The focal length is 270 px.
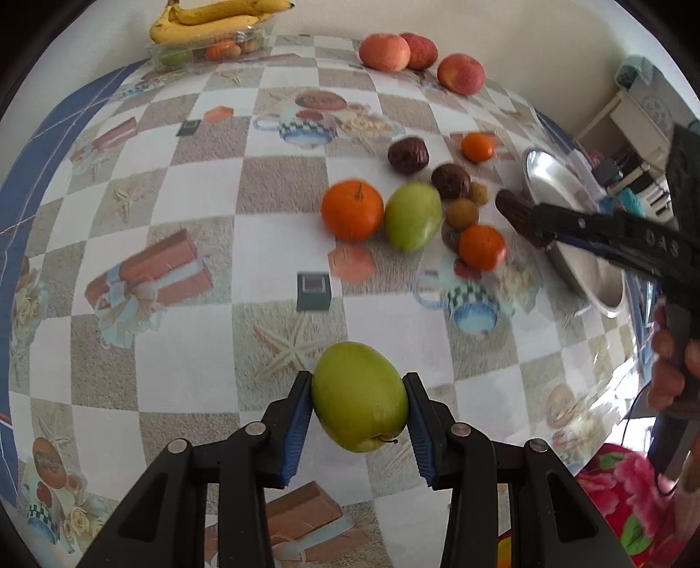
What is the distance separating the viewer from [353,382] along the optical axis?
0.094 m

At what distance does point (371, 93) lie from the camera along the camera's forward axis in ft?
0.758

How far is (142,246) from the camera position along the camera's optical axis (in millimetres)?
135

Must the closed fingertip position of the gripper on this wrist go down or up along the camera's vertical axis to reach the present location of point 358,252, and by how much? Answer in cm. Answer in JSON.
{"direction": "up", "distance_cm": 7.0}

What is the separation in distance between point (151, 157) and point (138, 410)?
0.650 feet

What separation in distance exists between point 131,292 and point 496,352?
0.252 m

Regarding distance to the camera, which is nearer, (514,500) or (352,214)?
(514,500)

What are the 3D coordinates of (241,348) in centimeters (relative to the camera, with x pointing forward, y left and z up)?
(13.7, 6.2, -2.3)

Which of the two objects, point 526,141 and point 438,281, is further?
point 526,141

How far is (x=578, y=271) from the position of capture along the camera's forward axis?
24.0 centimetres

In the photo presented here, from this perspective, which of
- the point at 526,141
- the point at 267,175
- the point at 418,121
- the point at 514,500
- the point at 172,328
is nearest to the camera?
the point at 514,500

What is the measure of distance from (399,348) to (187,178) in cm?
19.5

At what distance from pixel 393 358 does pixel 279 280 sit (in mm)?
81

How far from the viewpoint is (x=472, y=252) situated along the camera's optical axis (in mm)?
173

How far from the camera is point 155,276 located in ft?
0.436

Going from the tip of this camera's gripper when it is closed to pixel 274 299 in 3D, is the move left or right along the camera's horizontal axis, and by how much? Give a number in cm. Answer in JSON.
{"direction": "left", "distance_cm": 4.5}

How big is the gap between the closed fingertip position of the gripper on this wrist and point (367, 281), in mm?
62

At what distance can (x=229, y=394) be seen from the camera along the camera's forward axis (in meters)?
0.128

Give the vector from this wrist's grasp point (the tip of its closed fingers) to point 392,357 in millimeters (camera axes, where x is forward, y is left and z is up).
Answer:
(25, -22, 6)

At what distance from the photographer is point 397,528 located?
0.395ft

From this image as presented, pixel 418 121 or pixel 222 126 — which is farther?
pixel 418 121

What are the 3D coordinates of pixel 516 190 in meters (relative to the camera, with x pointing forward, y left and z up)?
(0.244, -0.183, 0.133)

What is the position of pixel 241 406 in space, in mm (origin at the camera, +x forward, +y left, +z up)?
(128, 60, -53)

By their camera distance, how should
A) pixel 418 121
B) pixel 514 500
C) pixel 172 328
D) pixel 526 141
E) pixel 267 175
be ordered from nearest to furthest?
pixel 514 500
pixel 172 328
pixel 267 175
pixel 418 121
pixel 526 141

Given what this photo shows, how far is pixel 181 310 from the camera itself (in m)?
0.133

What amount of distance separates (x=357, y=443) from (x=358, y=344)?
0.040 m

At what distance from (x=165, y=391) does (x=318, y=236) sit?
0.133 m
